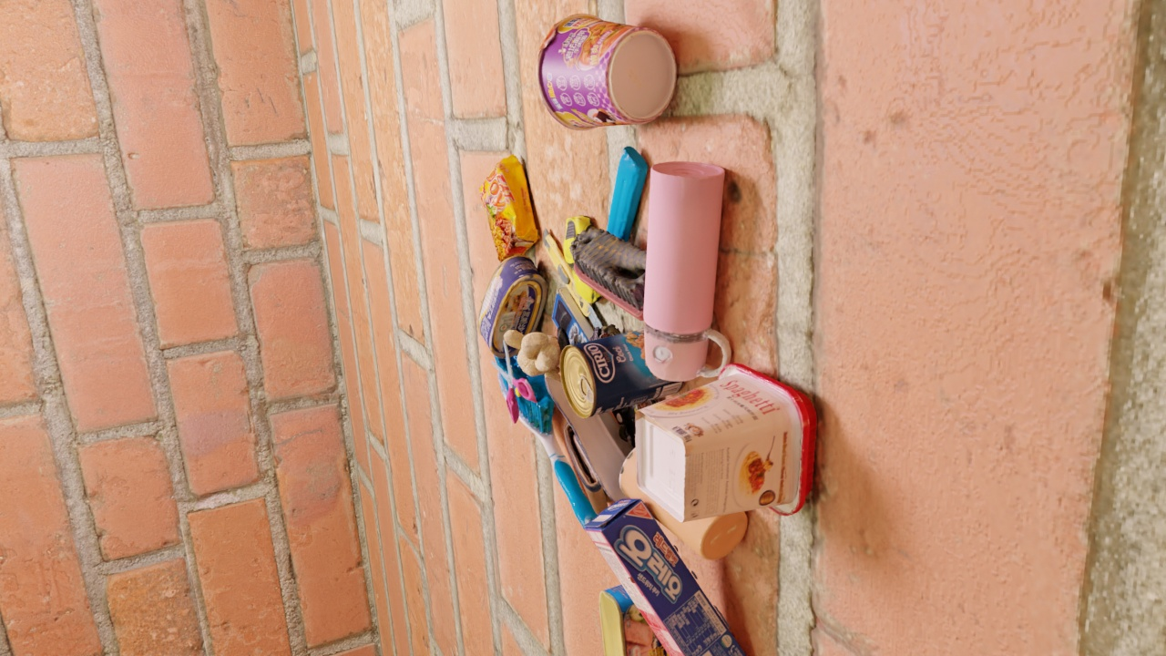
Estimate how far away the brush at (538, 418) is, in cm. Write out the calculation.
Edge pixels: (512, 358), (577, 520)
Real span across the line of sight ~ 24.3 cm
Span in the image = sqrt((577 - 512)**2 + (520 - 358)**2) = 175 px
Focal length ~ 840 px
Distance = focal length * real span / span in the image = 840 * 24.3 / 175 = 116.6 cm
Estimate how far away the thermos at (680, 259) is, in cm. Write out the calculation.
Edge pixels: (680, 162), (686, 381)
Real span across the line of sight ~ 20.1 cm
Span in the image = sqrt((686 - 680)**2 + (381 - 162)**2) = 219 px
Distance = focal length * real span / span in the image = 840 * 20.1 / 219 = 77.1 cm
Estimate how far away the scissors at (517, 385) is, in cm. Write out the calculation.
Edge pixels: (502, 349), (517, 421)
Real span across the line of sight ~ 10.0 cm
Span in the image = sqrt((517 - 502)**2 + (421 - 349)**2) = 74 px
Distance = focal length * real span / span in the image = 840 * 10.0 / 74 = 113.5 cm
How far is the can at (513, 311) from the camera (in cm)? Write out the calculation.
Edge pixels: (528, 258), (496, 355)
Real span across the line of sight ~ 14.2 cm
Span in the image = sqrt((528 - 496)**2 + (355 - 258)**2) = 102 px
Distance = focal length * real span / span in the image = 840 * 14.2 / 102 = 116.9 cm
